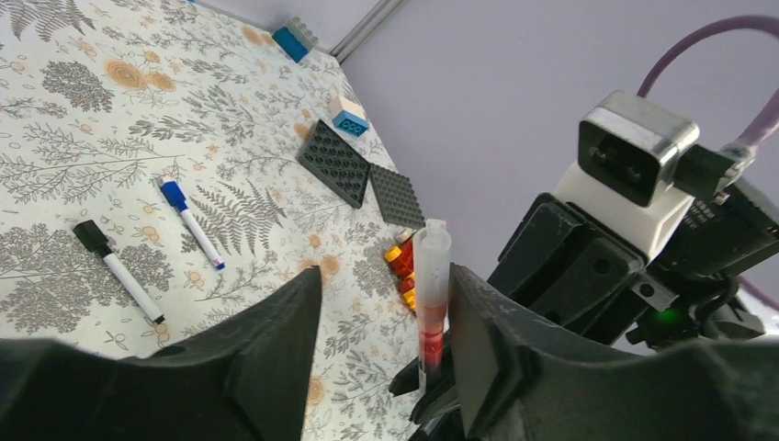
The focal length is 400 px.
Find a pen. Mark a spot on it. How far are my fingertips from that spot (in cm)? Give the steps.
Where the fingertips would meet: pixel (385, 274), depth ≈ 14.9 cm
Pen: pixel (87, 231), depth ≈ 32.1 cm
Ahead = object depth − fingertip depth = 32.1 − 14.9 = 17.2 cm
Right of the fingertips ≈ -24.7 cm
Down from the fingertips ≈ -1.3 cm
Distance = √(ahead² + right² + down²) = √(17.2² + (-24.7)² + (-1.3)²) = 30.1 cm
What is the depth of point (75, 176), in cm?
34.6
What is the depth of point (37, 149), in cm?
33.4
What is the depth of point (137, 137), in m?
0.413
